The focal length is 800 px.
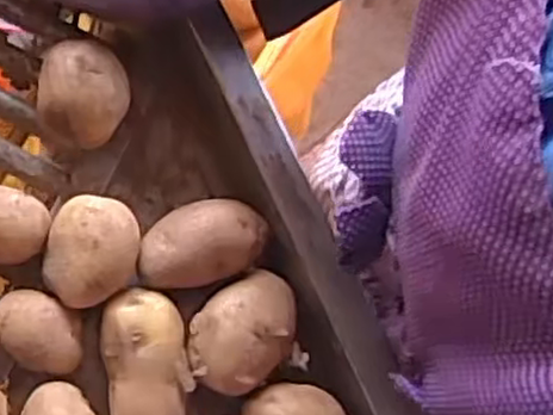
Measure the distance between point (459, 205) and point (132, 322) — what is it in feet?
0.762

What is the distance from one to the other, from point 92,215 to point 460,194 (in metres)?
0.239

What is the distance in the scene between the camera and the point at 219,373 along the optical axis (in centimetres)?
46.0

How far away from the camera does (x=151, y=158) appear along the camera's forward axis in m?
0.531

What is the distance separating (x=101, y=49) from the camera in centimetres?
48.9

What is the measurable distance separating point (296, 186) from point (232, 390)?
127 millimetres

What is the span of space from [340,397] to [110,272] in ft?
0.520

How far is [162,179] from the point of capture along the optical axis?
1.736 feet

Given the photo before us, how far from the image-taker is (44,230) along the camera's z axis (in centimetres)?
46.0

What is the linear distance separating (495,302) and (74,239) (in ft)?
0.818

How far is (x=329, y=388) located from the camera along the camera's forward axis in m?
0.499

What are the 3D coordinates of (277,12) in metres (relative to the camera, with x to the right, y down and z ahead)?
(-0.003, -0.115, 0.497)

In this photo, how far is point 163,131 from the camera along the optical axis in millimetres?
540

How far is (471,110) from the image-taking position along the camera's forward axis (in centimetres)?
28.1

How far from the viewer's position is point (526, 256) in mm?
257

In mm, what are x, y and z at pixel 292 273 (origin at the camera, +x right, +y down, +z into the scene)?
(8, 41, 506)

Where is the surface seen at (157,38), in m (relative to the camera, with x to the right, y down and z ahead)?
(-0.083, -0.117, 0.559)
